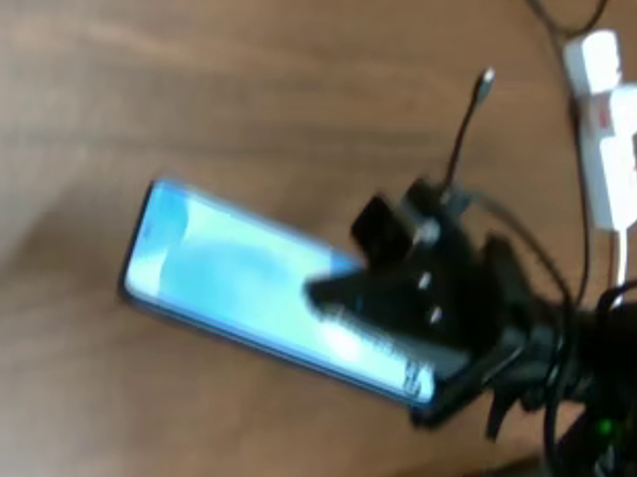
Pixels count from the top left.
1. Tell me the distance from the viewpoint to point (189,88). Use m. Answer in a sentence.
Point (189,88) lies at roughly 0.46 m from the camera.
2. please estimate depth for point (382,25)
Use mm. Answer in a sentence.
The camera is separated from point (382,25) by 559 mm.
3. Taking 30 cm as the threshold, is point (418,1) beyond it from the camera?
yes
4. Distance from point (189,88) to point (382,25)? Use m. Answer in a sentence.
From point (382,25) to point (189,88) it is 0.19 m.
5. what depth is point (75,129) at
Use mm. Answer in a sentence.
Seen from the camera, point (75,129) lies at a depth of 414 mm.
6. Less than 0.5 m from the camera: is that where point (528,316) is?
yes
